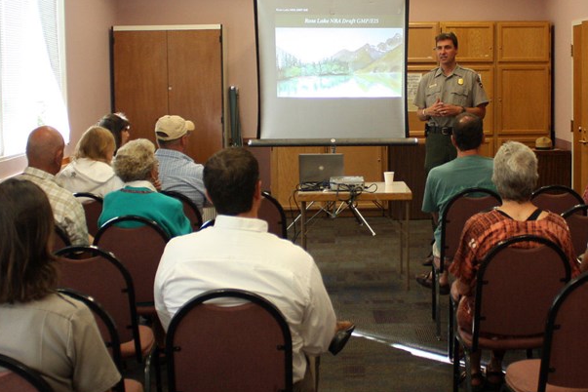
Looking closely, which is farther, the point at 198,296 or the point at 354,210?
the point at 354,210

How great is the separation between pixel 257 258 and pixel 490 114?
7449 millimetres

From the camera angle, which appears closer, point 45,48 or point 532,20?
point 45,48

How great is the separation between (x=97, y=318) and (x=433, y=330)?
2.57 metres

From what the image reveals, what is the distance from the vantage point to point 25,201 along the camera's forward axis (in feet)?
7.24

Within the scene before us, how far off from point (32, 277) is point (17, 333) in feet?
0.46

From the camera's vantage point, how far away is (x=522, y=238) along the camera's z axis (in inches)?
131

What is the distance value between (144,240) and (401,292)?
2642 mm

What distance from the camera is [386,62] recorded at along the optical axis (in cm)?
814

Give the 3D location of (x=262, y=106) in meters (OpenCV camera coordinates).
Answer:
(-0.29, -0.85, 8.33)

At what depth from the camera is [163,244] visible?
4.00m

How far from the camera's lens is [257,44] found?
8272 mm

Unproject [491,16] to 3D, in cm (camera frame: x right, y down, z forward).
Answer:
(230, -209, 1002)

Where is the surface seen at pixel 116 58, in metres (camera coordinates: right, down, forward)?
(-1.93, -1.51, 9.70)

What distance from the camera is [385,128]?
26.6 ft

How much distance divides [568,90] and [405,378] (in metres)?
5.57

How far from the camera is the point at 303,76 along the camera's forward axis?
8246 millimetres

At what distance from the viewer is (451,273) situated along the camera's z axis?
388 centimetres

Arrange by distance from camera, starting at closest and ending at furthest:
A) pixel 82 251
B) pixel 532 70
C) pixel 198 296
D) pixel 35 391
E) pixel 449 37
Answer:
pixel 35 391
pixel 198 296
pixel 82 251
pixel 449 37
pixel 532 70

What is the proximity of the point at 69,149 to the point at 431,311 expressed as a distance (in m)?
4.24

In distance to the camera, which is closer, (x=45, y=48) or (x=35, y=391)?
(x=35, y=391)

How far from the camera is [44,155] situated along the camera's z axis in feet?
14.2

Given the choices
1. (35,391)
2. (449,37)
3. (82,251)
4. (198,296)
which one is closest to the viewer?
(35,391)
